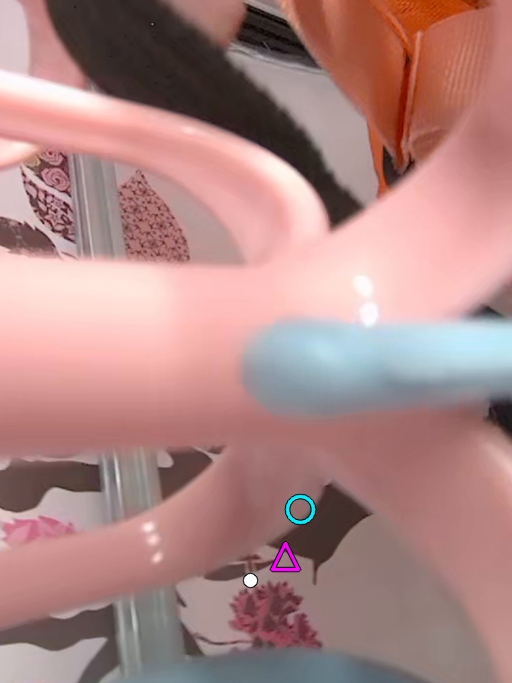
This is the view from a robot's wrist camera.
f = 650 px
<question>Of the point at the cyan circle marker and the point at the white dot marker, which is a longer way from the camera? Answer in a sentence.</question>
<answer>Of the point at the cyan circle marker and the point at the white dot marker, the one farther from the camera is the point at the white dot marker.</answer>
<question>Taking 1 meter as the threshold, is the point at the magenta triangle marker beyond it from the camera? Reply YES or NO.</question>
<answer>NO</answer>
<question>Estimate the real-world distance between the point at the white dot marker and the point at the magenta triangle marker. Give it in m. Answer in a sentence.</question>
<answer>In the real scene, the point at the white dot marker and the point at the magenta triangle marker are separated by 0.037 meters, point to point.</answer>
